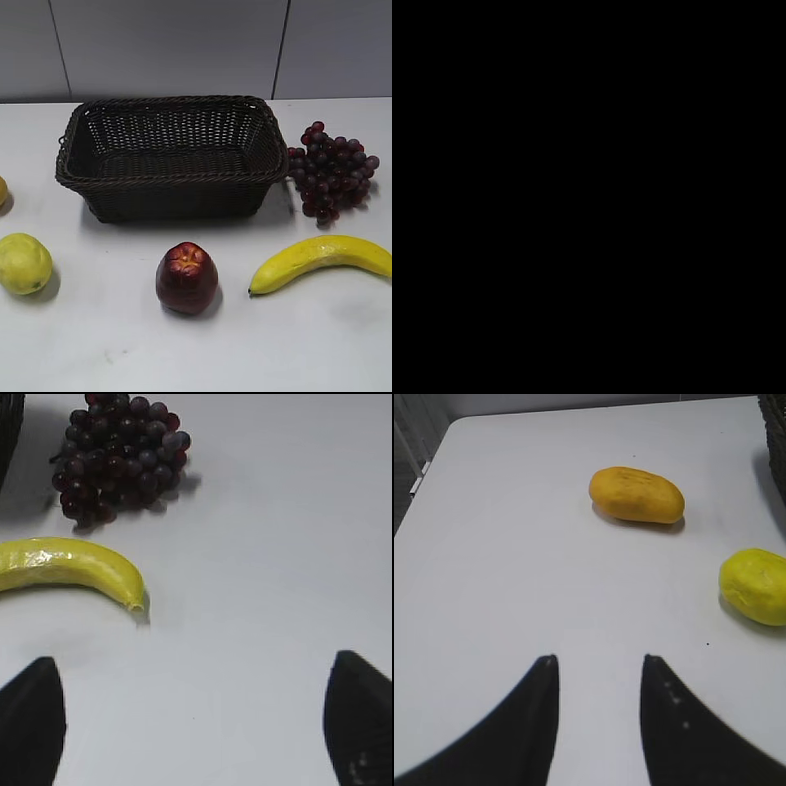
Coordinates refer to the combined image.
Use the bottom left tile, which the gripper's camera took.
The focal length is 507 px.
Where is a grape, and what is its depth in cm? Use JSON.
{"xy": [119, 448], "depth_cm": 49.0}
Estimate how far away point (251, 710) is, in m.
0.389
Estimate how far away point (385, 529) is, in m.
0.518
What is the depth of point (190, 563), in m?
0.475
